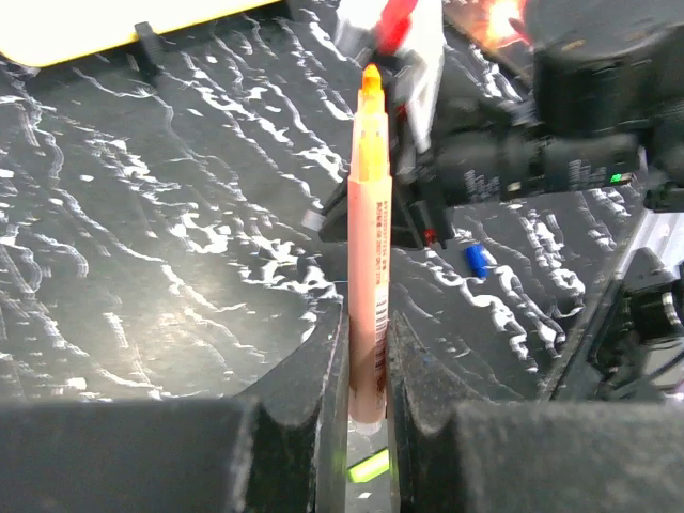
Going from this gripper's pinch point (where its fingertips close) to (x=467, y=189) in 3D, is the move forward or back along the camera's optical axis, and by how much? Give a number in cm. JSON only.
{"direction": "forward", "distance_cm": 11.4}

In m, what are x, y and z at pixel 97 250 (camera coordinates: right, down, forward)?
(-0.172, -0.004, 0.337)

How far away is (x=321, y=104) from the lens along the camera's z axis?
17.75 inches

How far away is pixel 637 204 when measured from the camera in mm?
596

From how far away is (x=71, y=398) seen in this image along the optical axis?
30.4 centimetres

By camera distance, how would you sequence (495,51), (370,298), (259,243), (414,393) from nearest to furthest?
(414,393) → (370,298) → (259,243) → (495,51)

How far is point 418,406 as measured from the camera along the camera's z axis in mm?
71

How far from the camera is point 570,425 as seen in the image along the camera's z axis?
31 millimetres

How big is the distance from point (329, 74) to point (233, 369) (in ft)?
0.98

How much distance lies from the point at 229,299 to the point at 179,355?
53mm

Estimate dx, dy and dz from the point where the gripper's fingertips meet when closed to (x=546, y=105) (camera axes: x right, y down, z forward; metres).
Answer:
(0.086, -0.090, 0.059)

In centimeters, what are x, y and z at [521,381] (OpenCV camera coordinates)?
(17.4, 12.1, 43.6)

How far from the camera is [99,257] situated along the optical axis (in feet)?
1.10

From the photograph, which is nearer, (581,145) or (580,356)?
(581,145)

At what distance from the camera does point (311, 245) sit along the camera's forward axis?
40.0cm

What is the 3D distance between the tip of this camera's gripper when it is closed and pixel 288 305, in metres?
0.23

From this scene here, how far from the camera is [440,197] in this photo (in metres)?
0.27

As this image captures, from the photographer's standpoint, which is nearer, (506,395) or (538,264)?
(506,395)

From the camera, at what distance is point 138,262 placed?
345mm

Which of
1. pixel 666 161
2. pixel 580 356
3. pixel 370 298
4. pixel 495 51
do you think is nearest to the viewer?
pixel 370 298

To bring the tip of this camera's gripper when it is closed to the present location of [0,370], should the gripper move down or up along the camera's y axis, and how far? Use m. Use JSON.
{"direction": "down", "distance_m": 0.050}

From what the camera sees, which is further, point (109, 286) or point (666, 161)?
point (109, 286)

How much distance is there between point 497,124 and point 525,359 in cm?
27.9

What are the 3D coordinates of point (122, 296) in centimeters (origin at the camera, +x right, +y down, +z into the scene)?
(-15.3, 2.8, 33.3)

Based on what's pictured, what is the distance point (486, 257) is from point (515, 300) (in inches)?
2.13

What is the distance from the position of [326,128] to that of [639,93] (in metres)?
0.29

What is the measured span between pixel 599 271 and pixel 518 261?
12.4 centimetres
